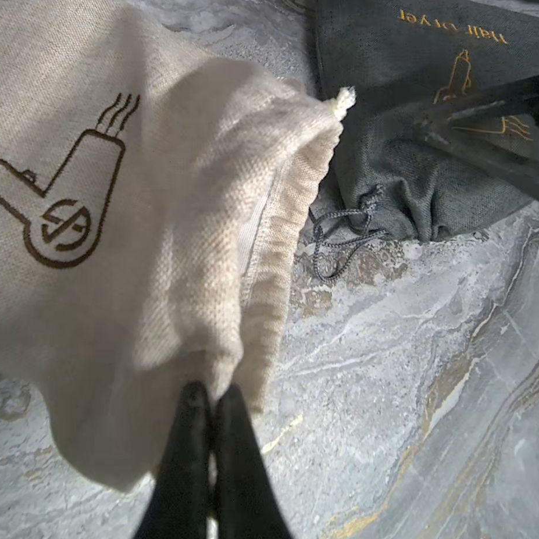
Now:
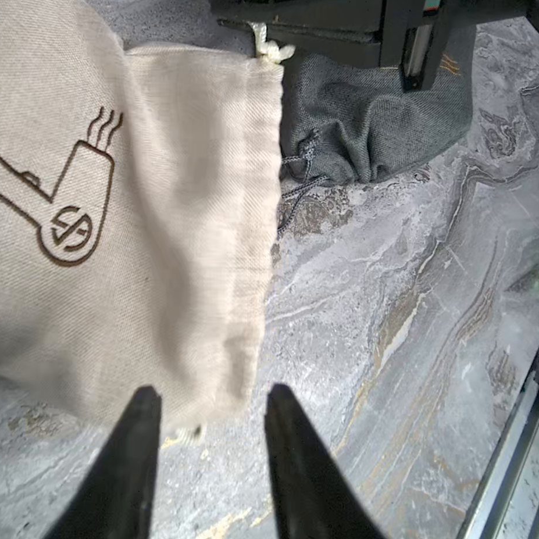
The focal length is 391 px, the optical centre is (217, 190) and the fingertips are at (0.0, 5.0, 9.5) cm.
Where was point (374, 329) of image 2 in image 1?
[424, 391]
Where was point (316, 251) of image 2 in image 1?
[368, 303]
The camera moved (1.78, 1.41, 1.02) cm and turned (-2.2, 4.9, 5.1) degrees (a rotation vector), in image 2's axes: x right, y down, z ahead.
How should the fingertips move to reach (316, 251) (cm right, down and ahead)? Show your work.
Same point in image 1: (368, 303)
Lens distortion: small
Corrected for the turn = (368, 303) rotated by (2.2, -4.9, -5.1) degrees = (338, 272)
Disparity in x = 338 − 316 = 22 px
Pixels from centre = 338 − 217 = 121 px
Depth = (focal length × move right − pixels from centre × move ahead) / disparity = (391 × 1.78 − 121 × 1.02) / 22 = (695.98 − 123.42) / 22 = 572.56 / 22 = 26.0 cm
Right of the camera ≈ 6.6 cm
Down from the camera ≈ 3.8 cm
From the fingertips = (right, down, depth) − fingertips = (6.6, 3.8, 26.0) − (0.0, 5.0, 9.5) = (6.6, -1.2, 16.5) cm
Between the fingers? no
